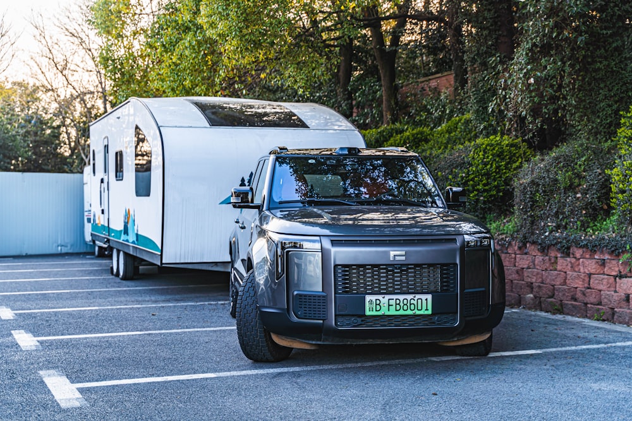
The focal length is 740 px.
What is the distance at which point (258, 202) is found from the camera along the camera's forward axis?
25.0ft

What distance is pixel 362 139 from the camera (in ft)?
37.6

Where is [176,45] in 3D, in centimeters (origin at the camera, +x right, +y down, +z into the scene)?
(-322, -381, 1711)

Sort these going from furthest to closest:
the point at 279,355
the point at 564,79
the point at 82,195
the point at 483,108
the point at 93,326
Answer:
1. the point at 82,195
2. the point at 483,108
3. the point at 564,79
4. the point at 93,326
5. the point at 279,355

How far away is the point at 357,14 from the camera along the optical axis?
51.6 feet

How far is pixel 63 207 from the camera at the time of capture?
20.7 meters

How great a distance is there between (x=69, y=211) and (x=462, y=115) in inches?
456

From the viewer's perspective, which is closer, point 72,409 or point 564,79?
point 72,409

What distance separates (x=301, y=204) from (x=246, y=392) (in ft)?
6.81

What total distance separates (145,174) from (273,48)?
567 cm

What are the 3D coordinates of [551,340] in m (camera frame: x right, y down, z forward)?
(2.38, 1.31, 7.48)

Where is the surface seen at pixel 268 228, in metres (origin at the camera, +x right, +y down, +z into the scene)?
(-0.41, 0.16, 6.32)

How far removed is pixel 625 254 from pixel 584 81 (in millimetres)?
3717

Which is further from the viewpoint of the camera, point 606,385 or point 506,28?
point 506,28

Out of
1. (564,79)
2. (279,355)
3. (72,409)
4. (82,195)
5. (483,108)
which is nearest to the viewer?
(72,409)

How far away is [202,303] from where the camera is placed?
1064cm

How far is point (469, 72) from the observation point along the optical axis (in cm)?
1444

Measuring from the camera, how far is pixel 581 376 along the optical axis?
596cm

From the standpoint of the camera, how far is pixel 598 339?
24.7 feet

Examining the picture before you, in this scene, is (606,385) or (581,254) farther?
(581,254)

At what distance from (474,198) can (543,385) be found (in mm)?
5962

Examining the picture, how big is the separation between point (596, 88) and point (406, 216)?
19.4ft

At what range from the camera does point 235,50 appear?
14312 mm
